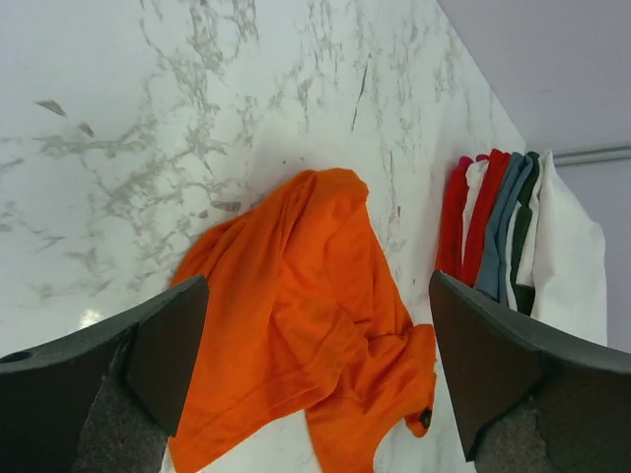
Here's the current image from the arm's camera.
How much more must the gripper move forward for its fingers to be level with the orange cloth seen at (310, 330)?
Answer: The orange cloth seen at (310, 330): 6.8 cm.
